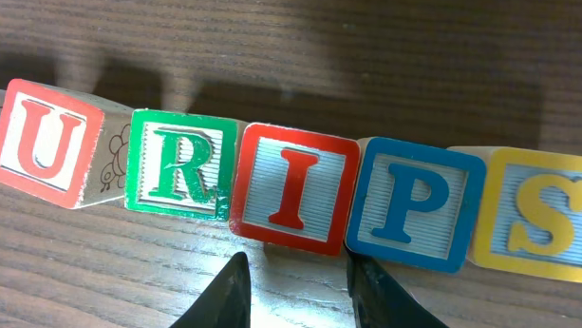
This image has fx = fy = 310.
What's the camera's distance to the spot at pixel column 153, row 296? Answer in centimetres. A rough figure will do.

12

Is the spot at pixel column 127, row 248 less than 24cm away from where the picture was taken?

Yes.

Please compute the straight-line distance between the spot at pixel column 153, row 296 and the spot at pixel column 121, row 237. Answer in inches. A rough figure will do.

1

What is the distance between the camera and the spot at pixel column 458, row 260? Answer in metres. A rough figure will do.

0.07

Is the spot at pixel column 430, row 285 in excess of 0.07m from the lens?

Yes.

